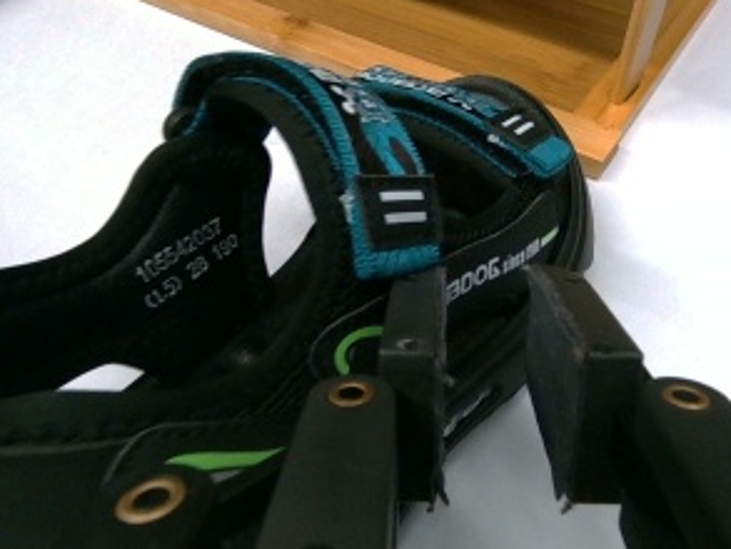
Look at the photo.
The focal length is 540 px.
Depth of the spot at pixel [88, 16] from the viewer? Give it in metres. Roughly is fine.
0.31 metres
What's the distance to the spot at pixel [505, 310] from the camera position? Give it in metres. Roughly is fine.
0.12 metres
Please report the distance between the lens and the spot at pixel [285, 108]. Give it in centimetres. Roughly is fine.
10 centimetres
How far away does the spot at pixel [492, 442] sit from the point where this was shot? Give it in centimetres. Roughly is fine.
14 centimetres
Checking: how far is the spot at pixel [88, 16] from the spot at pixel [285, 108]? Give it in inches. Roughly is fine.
11 inches
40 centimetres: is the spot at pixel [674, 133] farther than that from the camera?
No
